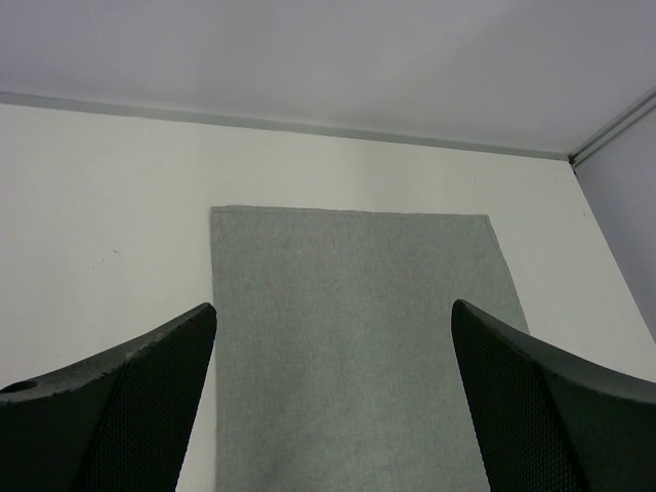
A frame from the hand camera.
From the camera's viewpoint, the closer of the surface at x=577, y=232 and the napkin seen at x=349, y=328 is the napkin seen at x=349, y=328.
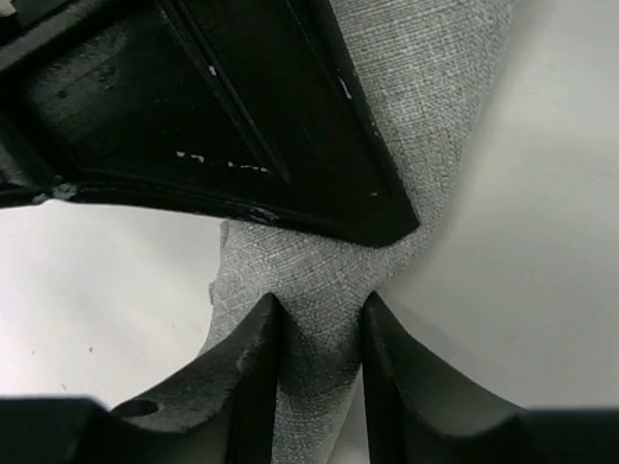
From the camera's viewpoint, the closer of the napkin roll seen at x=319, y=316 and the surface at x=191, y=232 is the napkin roll seen at x=319, y=316.
